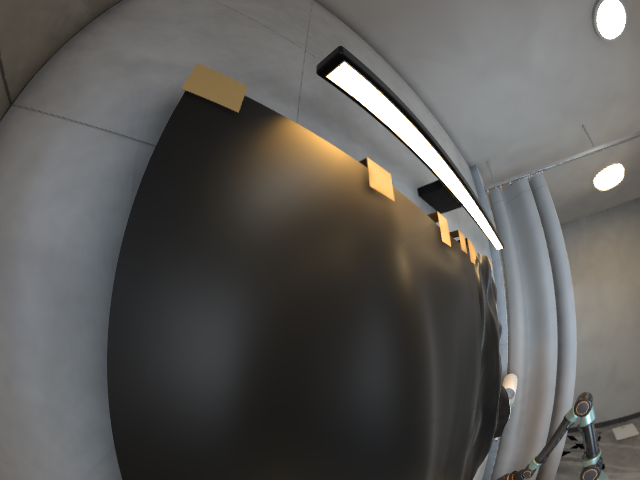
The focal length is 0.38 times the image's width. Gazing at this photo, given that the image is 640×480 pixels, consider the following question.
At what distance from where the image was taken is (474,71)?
626mm

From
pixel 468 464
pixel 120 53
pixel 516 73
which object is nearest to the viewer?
pixel 120 53

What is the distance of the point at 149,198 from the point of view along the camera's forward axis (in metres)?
0.107

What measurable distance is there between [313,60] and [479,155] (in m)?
1.179

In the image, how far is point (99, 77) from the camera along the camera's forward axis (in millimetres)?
114

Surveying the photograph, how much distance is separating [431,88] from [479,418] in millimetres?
1101

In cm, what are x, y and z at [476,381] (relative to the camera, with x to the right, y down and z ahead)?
(34.4, 31.1, 39.3)

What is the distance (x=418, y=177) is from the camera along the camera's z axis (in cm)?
49.0

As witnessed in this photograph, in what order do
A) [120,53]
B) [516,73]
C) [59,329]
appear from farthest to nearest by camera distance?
1. [516,73]
2. [120,53]
3. [59,329]

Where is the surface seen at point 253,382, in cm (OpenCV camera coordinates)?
(-3.8, 8.2, 12.0)

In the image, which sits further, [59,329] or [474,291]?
[474,291]

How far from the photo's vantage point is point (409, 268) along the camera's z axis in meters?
0.260

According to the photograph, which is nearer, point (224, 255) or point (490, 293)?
point (224, 255)

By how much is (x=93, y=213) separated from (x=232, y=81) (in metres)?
0.144

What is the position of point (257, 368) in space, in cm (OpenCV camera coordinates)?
(-3.6, 7.5, 12.5)

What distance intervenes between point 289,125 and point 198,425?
0.224 meters

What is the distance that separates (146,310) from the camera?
94mm

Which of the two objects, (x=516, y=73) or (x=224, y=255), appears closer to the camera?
(x=224, y=255)

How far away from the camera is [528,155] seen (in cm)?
99.6

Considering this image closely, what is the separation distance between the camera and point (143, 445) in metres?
0.066

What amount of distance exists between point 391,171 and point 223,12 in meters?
0.385

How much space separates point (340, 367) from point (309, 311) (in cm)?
5.6

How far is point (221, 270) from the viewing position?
4.99 inches
